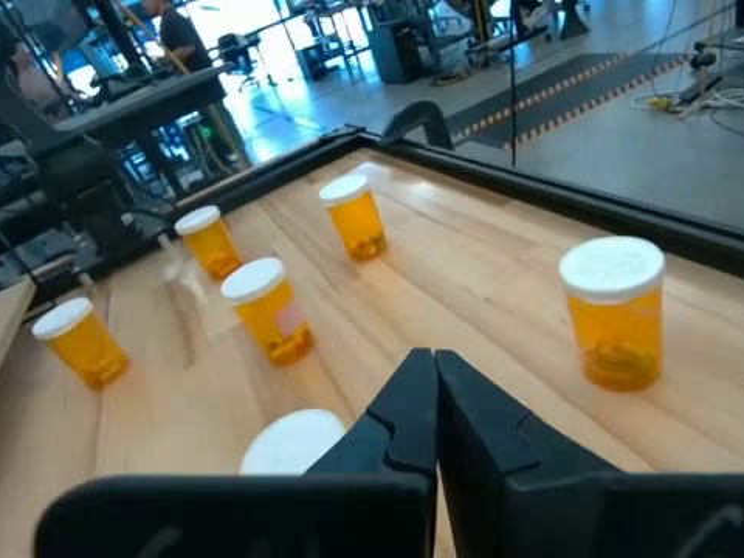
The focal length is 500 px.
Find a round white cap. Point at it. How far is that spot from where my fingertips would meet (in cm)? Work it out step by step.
Where the fingertips would meet: pixel (439, 368), depth ≈ 10.9 cm
Round white cap: pixel (254, 279), depth ≈ 33.5 cm
Ahead = object depth − fingertip depth = 33.5 − 10.9 = 22.6 cm
Right of the fingertips ≈ -10.1 cm
Down from the fingertips ≈ -2.0 cm
Total distance = √(ahead² + right² + down²) = √(22.6² + (-10.1)² + (-2.0)²) = 24.8 cm
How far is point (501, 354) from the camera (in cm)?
29.8
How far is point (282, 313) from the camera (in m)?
0.341
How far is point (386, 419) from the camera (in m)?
0.072
